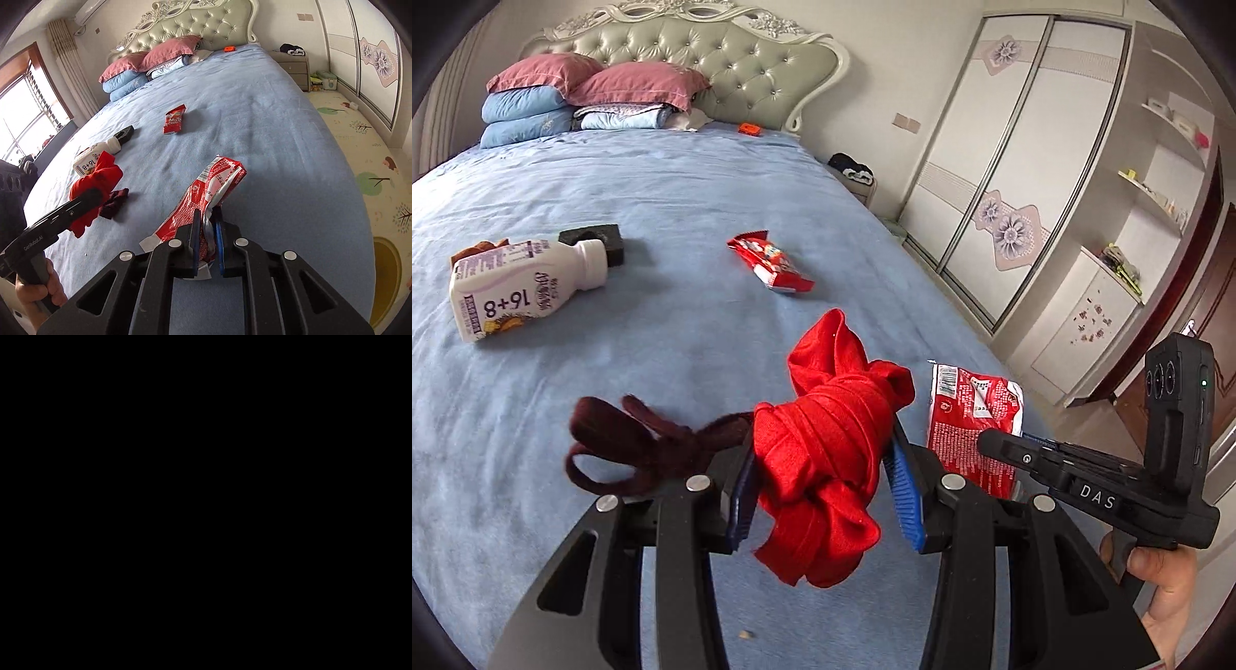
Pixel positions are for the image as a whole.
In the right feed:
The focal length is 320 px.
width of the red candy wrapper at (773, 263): 3 centimeters
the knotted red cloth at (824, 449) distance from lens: 9 centimeters
